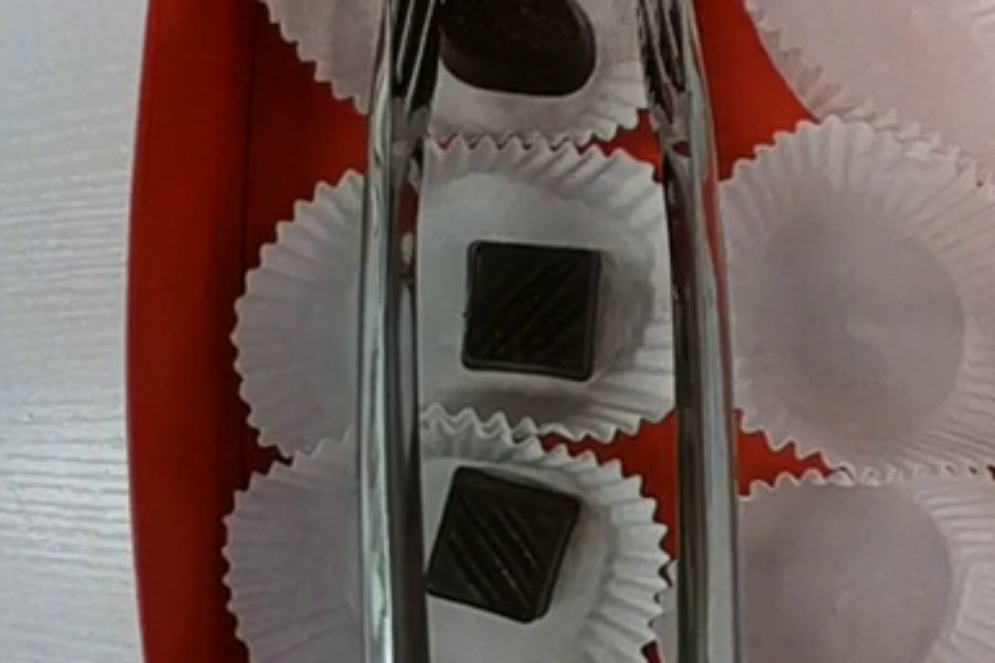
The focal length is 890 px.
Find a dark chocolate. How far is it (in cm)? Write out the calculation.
Location: (506, 530)
Edge pixels: (482, 608), (521, 480)
Apparent size = sqrt((521 - 482)^2 + (608 - 480)^2) = 134 px
True size: about 2.6 cm
Depth = focal length * true size / apparent size = 890 * 2.6 / 134 = 17.3 cm
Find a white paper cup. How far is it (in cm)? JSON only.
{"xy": [911, 6], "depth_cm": 16.8}
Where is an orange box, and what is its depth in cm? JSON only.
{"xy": [241, 130], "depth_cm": 16.9}
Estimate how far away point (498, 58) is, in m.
0.163
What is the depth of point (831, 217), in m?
0.163
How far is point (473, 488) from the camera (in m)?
0.170
